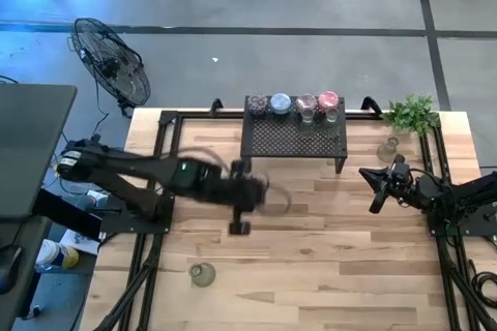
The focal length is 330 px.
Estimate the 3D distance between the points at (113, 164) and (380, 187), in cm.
64.4
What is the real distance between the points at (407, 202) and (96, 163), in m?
0.74
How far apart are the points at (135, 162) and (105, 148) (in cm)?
6.7
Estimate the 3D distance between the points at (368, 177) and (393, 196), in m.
0.09
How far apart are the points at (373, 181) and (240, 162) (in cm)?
38.2
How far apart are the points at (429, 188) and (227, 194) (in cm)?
48.7
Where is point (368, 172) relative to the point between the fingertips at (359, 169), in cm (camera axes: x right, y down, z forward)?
2.0, 0.9, -1.6
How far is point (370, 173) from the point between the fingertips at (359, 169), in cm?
3.4
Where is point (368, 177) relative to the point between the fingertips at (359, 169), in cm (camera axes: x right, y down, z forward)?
2.0, 2.3, -1.6
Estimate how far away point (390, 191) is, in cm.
89.6
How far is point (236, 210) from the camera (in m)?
0.76
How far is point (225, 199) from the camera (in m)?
0.64
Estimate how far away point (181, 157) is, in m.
0.64
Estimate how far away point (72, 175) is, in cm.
65.4
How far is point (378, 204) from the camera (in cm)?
85.2
